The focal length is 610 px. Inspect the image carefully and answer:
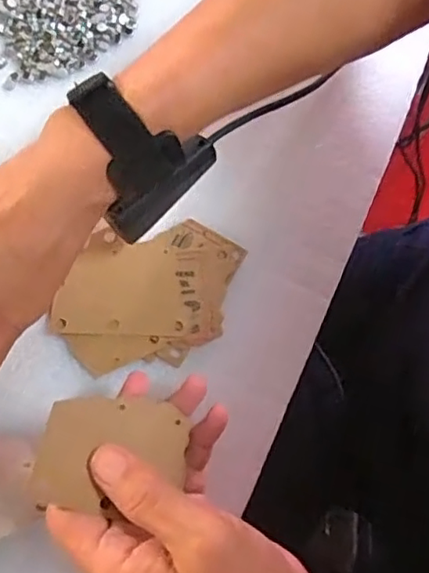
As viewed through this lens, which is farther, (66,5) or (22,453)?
(66,5)

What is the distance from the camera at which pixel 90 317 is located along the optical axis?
346mm

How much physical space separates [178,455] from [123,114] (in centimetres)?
16.7

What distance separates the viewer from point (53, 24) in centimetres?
39.0

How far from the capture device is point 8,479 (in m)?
0.317

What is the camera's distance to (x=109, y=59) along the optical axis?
1.304 feet

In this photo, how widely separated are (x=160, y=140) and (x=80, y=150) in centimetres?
3.6

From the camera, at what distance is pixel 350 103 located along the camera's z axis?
15.70 inches

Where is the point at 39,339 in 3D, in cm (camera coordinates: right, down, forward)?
(-10.0, 2.9, 35.2)

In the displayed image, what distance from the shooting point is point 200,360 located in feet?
1.142

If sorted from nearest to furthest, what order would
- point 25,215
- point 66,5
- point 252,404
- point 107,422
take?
point 25,215, point 107,422, point 252,404, point 66,5

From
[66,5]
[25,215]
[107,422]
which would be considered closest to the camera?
[25,215]

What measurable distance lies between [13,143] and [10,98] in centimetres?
3.1

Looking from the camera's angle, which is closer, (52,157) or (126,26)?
(52,157)

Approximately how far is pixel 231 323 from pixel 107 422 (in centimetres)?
9.3

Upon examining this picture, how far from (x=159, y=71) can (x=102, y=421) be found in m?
0.166

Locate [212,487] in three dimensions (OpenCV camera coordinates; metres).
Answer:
(-0.001, 0.103, 0.327)

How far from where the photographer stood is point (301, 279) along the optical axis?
1.197 ft

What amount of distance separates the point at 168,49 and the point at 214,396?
186mm

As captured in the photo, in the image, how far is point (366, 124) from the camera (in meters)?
0.397

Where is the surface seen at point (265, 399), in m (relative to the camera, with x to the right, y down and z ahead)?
(0.029, 0.062, 0.348)

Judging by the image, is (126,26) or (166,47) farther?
(126,26)

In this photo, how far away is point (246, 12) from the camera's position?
255 millimetres
